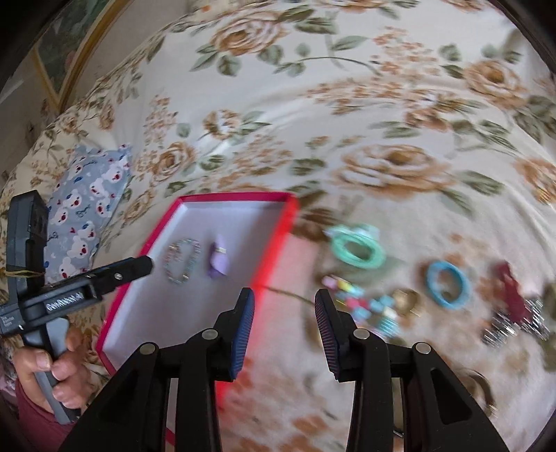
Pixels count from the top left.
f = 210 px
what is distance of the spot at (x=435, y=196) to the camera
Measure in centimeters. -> about 18.4 cm
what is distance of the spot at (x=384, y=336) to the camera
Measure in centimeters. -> about 13.6 cm
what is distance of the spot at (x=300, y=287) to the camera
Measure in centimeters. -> about 19.3 cm
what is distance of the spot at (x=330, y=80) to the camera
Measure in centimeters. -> about 34.9 cm
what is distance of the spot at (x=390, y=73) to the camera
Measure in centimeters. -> about 29.8 cm
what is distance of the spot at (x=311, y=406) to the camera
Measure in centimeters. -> about 11.8 cm
